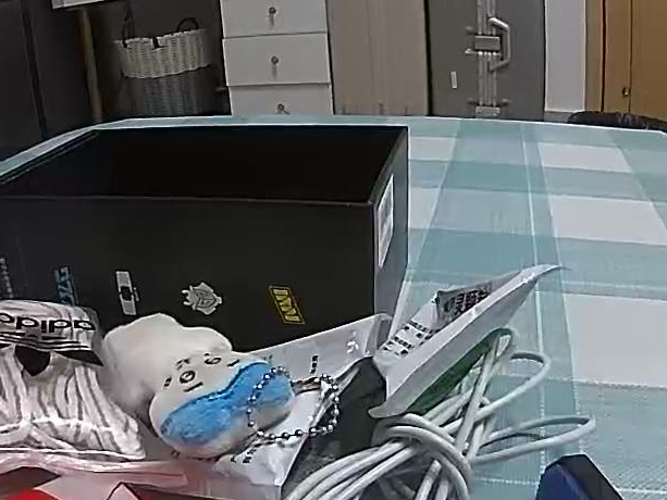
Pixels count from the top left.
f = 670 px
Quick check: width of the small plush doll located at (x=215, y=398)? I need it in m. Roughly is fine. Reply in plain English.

The small plush doll located at (x=215, y=398): about 0.04 meters.

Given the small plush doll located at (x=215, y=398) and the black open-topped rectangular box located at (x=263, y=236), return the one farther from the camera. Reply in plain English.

The black open-topped rectangular box, I'd say.

